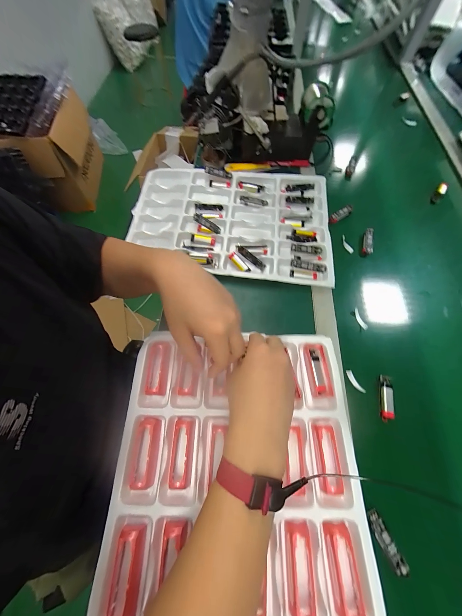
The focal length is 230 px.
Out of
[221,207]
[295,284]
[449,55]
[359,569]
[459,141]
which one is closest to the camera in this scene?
[359,569]

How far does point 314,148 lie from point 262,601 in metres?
0.86

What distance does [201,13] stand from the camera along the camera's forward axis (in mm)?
1360

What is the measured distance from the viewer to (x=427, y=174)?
0.95 m

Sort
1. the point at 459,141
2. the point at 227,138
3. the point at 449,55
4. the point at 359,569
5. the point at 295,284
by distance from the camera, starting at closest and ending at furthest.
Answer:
the point at 359,569 → the point at 295,284 → the point at 227,138 → the point at 459,141 → the point at 449,55

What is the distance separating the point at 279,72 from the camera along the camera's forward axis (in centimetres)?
79.2

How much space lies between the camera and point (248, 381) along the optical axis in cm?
24.4

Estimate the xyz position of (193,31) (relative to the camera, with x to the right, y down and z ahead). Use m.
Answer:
(-0.235, -1.756, 1.440)

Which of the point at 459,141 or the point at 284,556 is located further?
the point at 459,141

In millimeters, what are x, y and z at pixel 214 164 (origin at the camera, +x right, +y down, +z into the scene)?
(-45, -390, 614)

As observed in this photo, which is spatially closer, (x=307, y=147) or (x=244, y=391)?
(x=244, y=391)

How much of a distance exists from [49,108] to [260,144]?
1.60 m

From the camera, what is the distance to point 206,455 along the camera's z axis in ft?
1.00

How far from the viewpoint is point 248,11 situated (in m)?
0.43

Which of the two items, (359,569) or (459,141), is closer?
(359,569)

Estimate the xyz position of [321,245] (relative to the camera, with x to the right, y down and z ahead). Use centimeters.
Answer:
(19.8, -13.7, 49.8)

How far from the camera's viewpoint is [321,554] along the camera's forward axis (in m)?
0.27

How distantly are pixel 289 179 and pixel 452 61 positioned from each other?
114.1cm

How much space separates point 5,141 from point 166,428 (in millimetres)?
1848

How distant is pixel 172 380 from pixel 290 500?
0.22 metres

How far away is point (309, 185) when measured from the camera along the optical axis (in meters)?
0.56

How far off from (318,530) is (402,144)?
1.50 m

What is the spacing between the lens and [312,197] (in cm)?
56.5
